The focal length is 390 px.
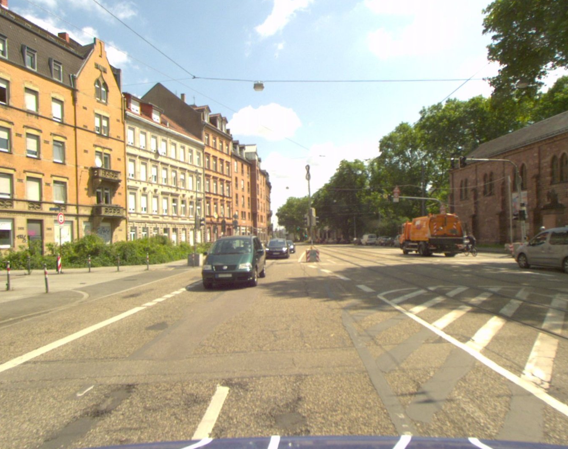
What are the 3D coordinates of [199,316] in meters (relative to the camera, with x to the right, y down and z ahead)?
(-1.91, 2.08, 8.53)

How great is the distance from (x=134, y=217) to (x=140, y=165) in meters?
5.60

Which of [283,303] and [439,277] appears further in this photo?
[439,277]

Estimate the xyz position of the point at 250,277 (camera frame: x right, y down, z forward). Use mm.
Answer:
(-1064, 1679, 12011)

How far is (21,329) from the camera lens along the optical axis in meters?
8.10

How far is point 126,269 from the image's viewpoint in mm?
22321

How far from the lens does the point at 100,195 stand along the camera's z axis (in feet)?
128

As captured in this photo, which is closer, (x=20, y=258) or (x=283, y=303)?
(x=283, y=303)

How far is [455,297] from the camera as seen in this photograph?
35.4 ft

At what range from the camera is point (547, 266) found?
50.2 feet

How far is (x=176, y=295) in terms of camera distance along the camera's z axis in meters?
12.2

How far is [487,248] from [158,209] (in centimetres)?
3560

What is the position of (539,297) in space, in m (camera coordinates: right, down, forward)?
(6.79, 1.98, 10.35)

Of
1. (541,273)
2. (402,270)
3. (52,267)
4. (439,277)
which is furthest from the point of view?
(52,267)

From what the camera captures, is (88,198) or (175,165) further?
(175,165)

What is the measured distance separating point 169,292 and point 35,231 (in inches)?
908

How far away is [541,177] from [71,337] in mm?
39615

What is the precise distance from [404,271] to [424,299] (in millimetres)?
8477

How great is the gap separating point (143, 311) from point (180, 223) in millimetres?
39254

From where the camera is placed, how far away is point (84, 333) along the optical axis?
7478 millimetres

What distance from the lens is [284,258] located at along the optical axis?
30.3 meters

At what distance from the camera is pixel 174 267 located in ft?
76.7

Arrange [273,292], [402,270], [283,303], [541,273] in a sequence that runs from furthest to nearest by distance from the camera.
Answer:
1. [402,270]
2. [541,273]
3. [273,292]
4. [283,303]
